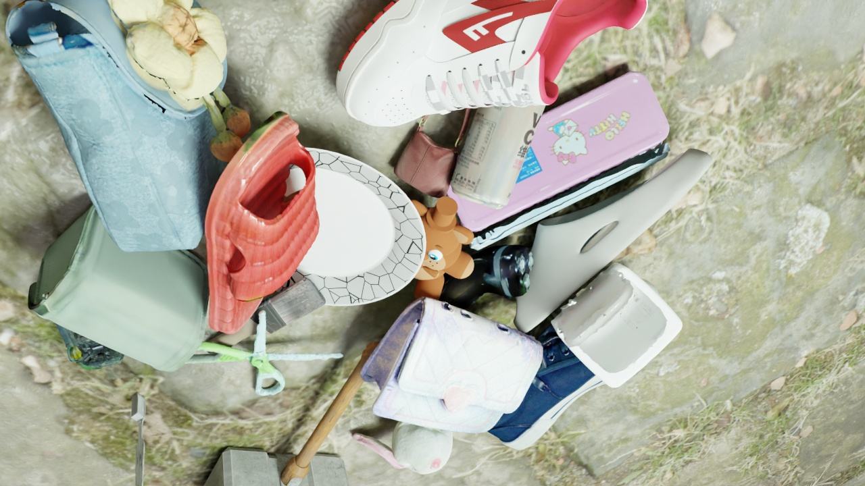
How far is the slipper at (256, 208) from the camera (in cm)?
48.6
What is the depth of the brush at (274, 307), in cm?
61.4
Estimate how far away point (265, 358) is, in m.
0.631
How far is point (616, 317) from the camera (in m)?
0.573
